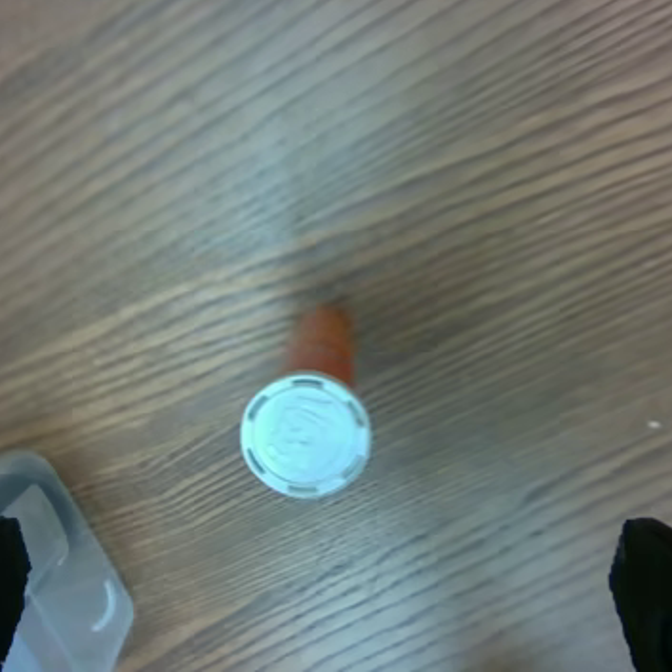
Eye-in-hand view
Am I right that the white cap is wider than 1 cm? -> Yes
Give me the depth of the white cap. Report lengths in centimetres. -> 16.4 cm
